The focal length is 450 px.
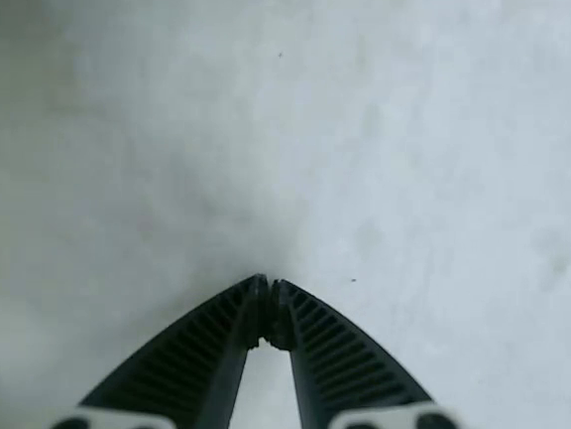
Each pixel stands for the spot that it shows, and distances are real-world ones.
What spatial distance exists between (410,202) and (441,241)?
17mm

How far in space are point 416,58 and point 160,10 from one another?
7.1 centimetres

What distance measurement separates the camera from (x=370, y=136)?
13.0cm

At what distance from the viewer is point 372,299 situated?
0.464 feet

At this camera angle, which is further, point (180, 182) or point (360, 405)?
point (180, 182)

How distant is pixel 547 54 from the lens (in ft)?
0.440

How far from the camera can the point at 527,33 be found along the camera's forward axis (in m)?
0.132

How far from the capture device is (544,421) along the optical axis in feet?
0.533

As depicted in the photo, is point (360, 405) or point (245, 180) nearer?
point (360, 405)

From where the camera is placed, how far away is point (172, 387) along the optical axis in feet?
0.284

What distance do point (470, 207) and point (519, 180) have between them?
0.018m

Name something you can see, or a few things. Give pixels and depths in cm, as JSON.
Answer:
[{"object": "bench", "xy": [359, 126], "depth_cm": 12.9}]

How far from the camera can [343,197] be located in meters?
0.133

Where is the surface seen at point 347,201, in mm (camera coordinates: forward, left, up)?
(133, -19, 4)

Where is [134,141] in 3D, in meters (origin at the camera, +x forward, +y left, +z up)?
(0.119, 0.040, 0.019)

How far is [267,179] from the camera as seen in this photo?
0.419ft

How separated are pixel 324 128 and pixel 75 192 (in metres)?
0.070
